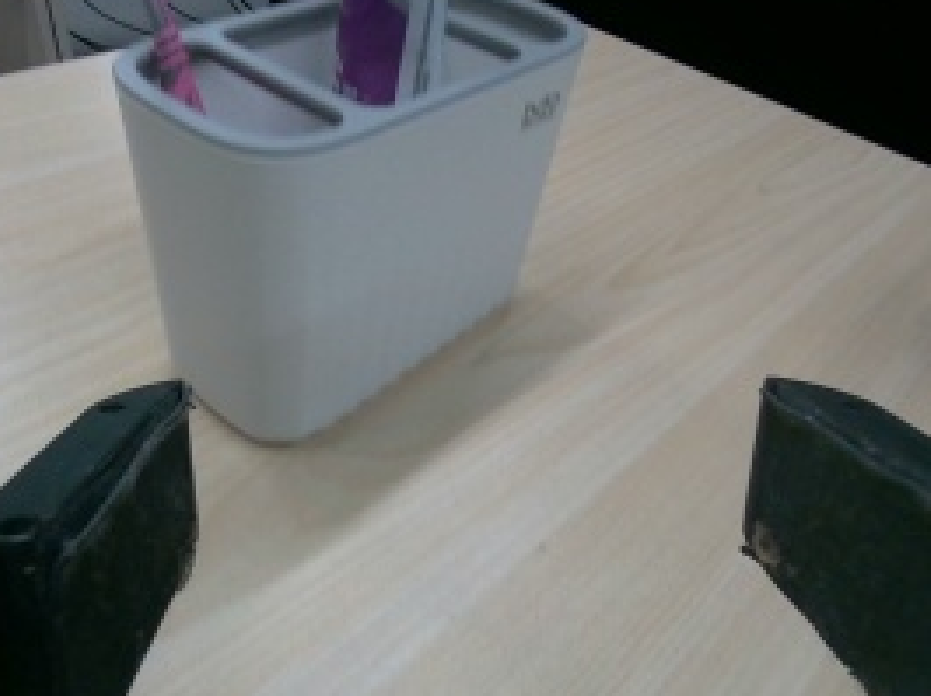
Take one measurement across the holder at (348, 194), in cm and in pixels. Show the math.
Physical span ≈ 14.0 cm
Edge pixels: (155, 259), (555, 143)
Apparent span = √((555 − 155)² + (259 − 143)²) = 416 px
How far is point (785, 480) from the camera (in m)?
0.089
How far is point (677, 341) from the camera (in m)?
0.322
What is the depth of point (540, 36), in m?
0.269
